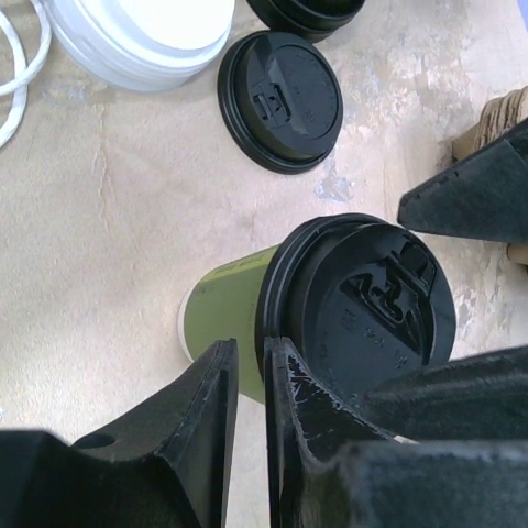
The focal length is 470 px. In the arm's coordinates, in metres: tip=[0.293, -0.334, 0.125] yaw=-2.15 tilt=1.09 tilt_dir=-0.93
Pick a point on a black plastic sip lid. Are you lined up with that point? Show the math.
Black plastic sip lid: at (278, 83)
Spot straight below the gripper: (138, 345)
Gap right in the picture ≈ 0.070 m
Gap up in the picture ≈ 0.157 m
Picture right, in the arm's axes = (cos(yaw), sin(yaw)) = (cos(-2.15), sin(-2.15)) = (-0.547, -0.837)
Picture up, in the arm's axes = (-sin(yaw), cos(yaw)) = (0.837, -0.547)
Move = gap right * picture right + gap up * picture up = 0.070 * (-0.547, -0.837) + 0.157 * (0.837, -0.547) = (0.093, -0.144) m
Goal = tip + move = (0.293, -0.334) + (0.093, -0.144) = (0.386, -0.478) m
Distance to move = sqrt(0.093^2 + (-0.144)^2) = 0.171 m
Lined up (within 0.02 m)? 0.171 >= 0.02, so no
